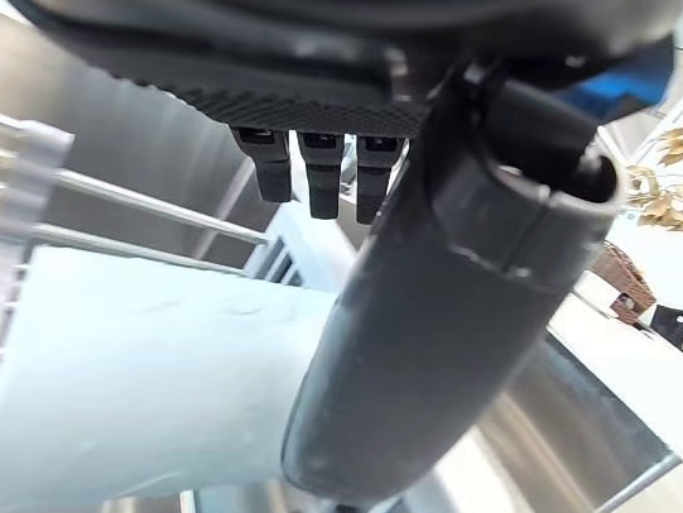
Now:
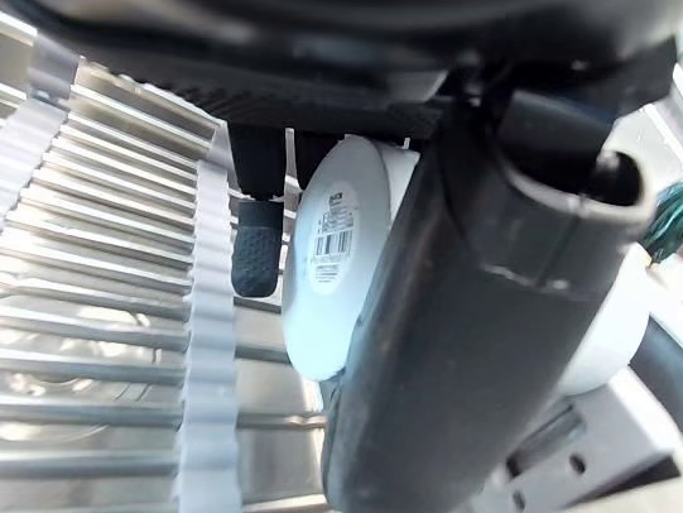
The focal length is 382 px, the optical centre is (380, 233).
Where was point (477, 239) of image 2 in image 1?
on the gripper
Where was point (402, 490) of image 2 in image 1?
moved
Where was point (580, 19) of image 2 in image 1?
on the gripper
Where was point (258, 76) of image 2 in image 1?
on the gripper
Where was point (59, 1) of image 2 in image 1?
on the gripper
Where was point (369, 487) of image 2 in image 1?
moved
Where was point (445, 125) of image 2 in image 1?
on the gripper
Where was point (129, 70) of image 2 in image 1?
on the gripper
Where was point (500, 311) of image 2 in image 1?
on the gripper
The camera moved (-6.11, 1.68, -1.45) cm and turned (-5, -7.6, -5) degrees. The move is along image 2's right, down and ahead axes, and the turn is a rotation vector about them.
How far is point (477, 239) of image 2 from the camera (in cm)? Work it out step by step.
Same point in image 1: it moves with the camera, so can't triangulate
Estimated depth ~ 5.8 cm
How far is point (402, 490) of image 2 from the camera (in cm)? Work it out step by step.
Same point in image 1: it moved, so can't triangulate
Estimated depth ~ 8.9 cm
